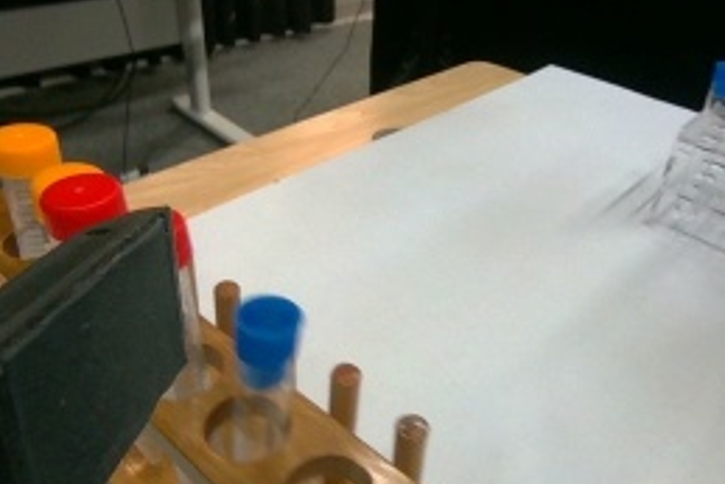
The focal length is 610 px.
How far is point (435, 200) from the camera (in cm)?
43.2
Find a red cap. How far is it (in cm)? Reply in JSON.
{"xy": [82, 202], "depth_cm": 16.2}
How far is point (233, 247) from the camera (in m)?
0.36
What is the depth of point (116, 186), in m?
0.17
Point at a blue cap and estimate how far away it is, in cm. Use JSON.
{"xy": [267, 314], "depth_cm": 15.1}
